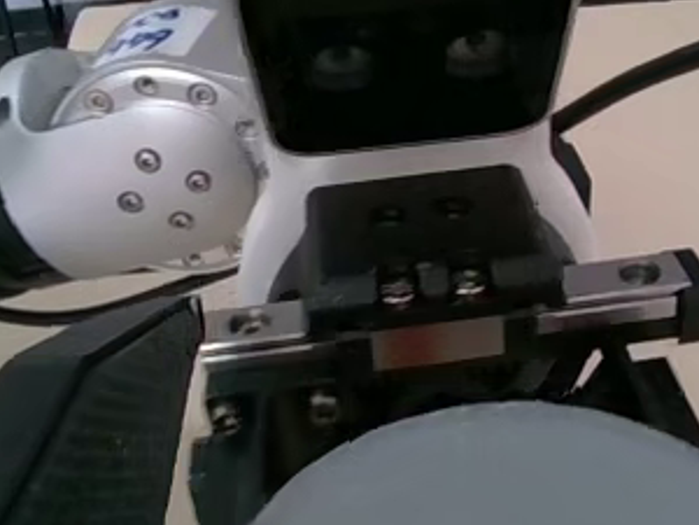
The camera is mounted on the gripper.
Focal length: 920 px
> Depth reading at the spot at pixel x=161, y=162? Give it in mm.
208 mm
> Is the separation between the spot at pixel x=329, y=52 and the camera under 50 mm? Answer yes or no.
No
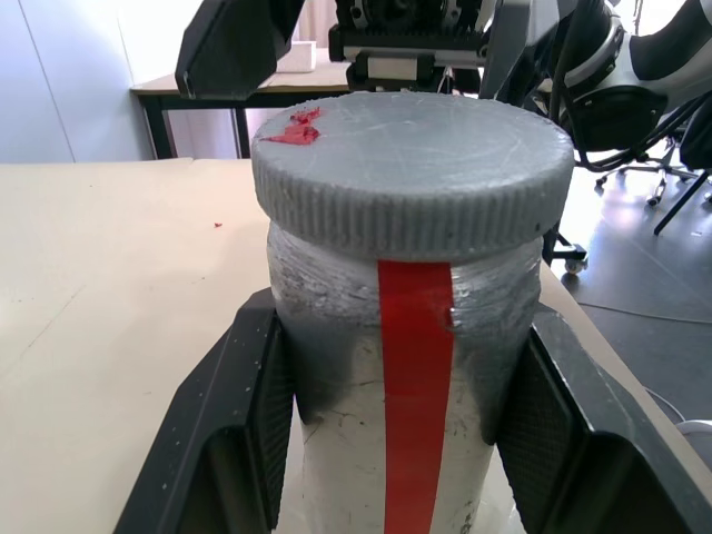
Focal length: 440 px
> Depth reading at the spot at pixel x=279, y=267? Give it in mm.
68 mm
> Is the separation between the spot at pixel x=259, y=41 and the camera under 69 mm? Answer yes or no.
No
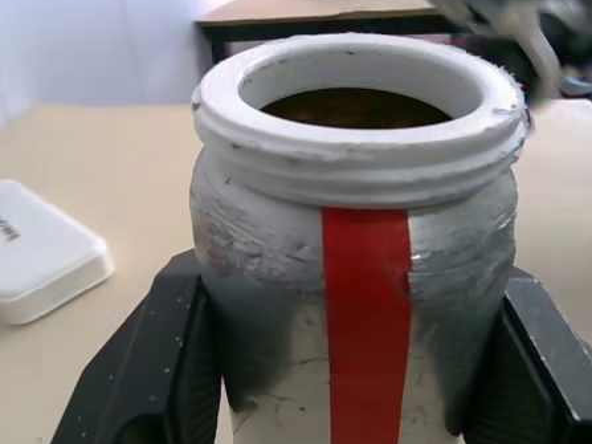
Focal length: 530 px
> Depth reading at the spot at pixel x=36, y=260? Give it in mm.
367 mm
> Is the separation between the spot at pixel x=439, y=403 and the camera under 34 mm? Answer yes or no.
No
